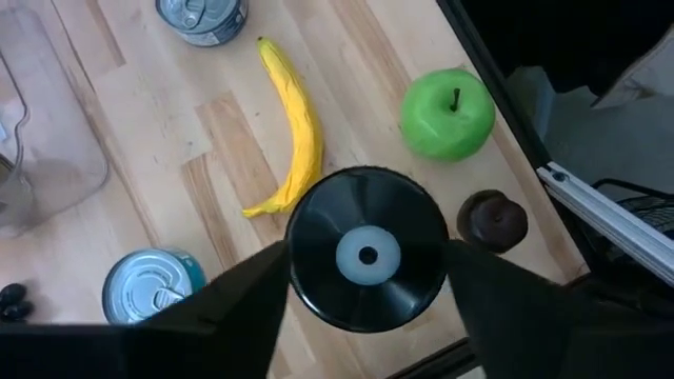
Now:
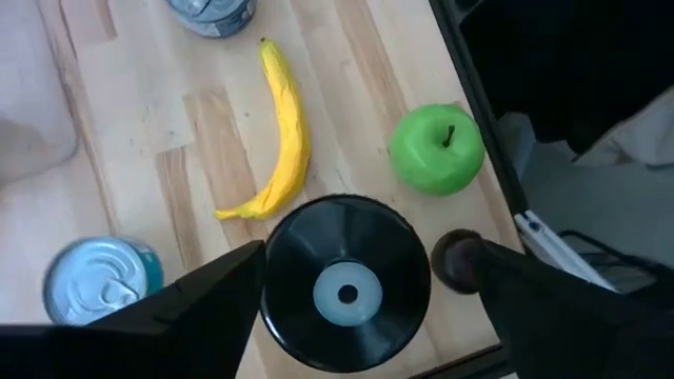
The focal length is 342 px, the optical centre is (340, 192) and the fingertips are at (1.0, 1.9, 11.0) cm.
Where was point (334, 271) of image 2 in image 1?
[352, 236]
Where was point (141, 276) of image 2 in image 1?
[185, 280]
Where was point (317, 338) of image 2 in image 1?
[347, 302]
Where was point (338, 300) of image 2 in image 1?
[360, 262]
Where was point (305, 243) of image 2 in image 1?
[324, 216]
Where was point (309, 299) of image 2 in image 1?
[334, 266]
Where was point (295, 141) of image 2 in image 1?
[306, 131]
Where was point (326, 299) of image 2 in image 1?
[349, 263]
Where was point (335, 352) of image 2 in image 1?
[366, 311]
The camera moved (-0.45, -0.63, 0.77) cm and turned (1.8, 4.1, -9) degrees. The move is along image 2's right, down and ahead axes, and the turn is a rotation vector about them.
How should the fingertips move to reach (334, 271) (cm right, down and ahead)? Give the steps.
Match in image 1: (352, 236)
Lens distortion: small
Corrected for the turn = (352, 236) rotated by (-1.8, -4.1, 9) degrees = (320, 246)
Shift in y = 246 - 271 = -25 px
Pixels from centre = 246 - 192 = 54 px
Depth = (focal length · move down - pixels from centre · move ahead) / shift = (342 · (-0.63) - 54 · 0.77) / (-25) = (-215.46 - 41.58) / (-25) = -257.04 / (-25) = 10.3 cm
Right of the camera = (x - centre x) · depth / focal length = (334 - 340) · 10.3 / 342 = -0.2 cm
Down from the camera = (y - centre y) · depth / focal length = (271 - 192) · 10.3 / 342 = 2.4 cm
From the fingertips = (right, down, depth) - fingertips = (-0.2, 2.4, 10.3) - (1.0, 1.9, 11.0) = (-1.2, 0.5, -0.7) cm
Between the fingers? yes
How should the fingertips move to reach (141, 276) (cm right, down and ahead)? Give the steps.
Match in image 1: (185, 280)
Lens distortion: small
Corrected for the turn = (185, 280) rotated by (-1.8, -4.1, 9) degrees = (140, 267)
Shift in y = 267 - 276 = -9 px, too small to triangulate
Depth ≈ 28.9 cm
Right of the camera = (x - centre x) · depth / focal length = (141 - 340) · 28.9 / 342 = -16.8 cm
Down from the camera = (y - centre y) · depth / focal length = (276 - 192) · 28.9 / 342 = 7.1 cm
From the fingertips = (right, down, depth) - fingertips = (-16.8, 7.1, 28.9) - (1.0, 1.9, 11.0) = (-17.8, 5.2, 17.9) cm
Between the fingers? no
